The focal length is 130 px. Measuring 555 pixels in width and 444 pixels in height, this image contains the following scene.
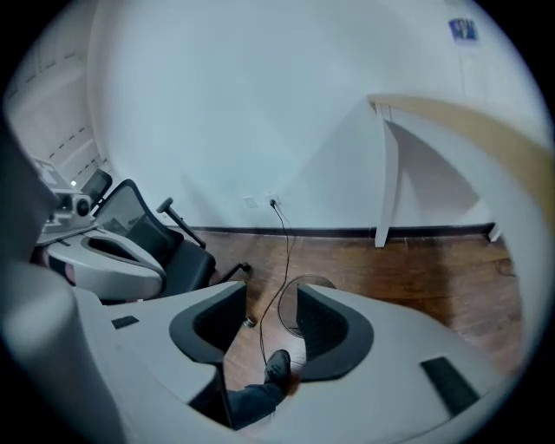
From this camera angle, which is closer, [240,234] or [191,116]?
[191,116]

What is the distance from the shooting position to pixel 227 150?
2.105 ft

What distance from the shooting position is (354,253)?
27.36 inches

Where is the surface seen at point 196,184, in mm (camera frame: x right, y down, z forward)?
(-657, -303, 977)

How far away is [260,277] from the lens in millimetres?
857

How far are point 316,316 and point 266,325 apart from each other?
0.763 m

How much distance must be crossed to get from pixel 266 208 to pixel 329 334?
84.2 centimetres

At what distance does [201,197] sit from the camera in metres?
1.091

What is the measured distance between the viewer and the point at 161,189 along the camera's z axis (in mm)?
1345

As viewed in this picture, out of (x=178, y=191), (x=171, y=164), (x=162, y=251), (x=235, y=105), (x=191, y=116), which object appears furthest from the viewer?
(x=178, y=191)

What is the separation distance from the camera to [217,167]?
30.09 inches

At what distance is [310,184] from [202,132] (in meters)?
0.664

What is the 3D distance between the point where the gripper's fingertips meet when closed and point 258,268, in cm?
87.4

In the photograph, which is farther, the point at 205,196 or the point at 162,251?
the point at 205,196

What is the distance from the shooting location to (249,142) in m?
0.568

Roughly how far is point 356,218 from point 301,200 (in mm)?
329

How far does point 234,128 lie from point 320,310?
0.714 metres

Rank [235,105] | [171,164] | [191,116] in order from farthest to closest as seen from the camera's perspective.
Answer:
[171,164] → [191,116] → [235,105]

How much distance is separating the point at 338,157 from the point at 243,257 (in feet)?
3.197

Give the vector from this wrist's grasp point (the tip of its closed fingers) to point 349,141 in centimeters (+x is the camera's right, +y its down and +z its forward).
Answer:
(29.3, -35.2, 30.4)

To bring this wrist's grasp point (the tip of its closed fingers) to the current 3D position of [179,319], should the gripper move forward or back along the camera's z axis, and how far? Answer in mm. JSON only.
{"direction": "back", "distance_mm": 65}

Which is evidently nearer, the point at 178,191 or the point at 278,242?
the point at 278,242

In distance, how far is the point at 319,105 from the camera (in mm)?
358

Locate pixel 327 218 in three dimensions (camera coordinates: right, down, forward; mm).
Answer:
(315, -8, 746)

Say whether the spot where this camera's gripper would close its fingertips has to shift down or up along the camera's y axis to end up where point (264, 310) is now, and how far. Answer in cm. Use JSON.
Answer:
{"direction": "down", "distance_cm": 48.6}

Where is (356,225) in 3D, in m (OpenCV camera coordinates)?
(0.485, 0.033, 0.694)

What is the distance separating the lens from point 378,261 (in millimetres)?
595
